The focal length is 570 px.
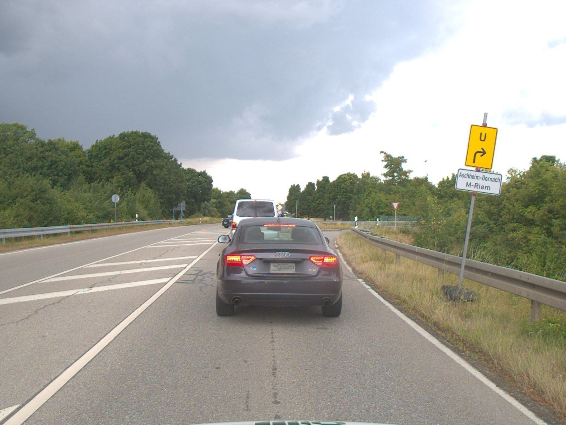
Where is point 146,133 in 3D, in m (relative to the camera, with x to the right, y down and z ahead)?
(-18.67, -10.25, 77.60)

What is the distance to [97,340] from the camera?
663 cm

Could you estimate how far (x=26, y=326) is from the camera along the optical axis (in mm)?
7379

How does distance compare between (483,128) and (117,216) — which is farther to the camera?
(117,216)

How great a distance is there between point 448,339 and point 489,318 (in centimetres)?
67

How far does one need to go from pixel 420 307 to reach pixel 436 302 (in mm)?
388

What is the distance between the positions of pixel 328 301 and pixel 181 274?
22.8 feet

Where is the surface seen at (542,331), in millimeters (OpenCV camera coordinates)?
(2904, 1269, 6459)

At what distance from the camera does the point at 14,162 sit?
65620mm

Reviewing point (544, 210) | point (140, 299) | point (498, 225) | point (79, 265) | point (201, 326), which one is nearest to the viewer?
point (201, 326)

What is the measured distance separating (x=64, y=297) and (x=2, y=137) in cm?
7593

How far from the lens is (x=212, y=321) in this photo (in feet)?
25.6

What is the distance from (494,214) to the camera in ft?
112

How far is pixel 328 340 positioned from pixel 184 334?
180 cm

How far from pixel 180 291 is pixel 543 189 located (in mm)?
24730

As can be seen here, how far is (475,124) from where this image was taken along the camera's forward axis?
885cm

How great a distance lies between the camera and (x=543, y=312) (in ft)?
23.5

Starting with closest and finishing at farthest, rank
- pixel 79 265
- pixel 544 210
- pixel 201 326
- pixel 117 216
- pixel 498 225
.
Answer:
pixel 201 326, pixel 79 265, pixel 544 210, pixel 498 225, pixel 117 216

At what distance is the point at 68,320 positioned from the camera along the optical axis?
25.5 ft

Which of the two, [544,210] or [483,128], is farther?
[544,210]

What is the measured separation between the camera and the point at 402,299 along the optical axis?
387 inches

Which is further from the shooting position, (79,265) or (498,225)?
(498,225)

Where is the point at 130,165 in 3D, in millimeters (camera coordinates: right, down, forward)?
(-20296, -5917, 75268)
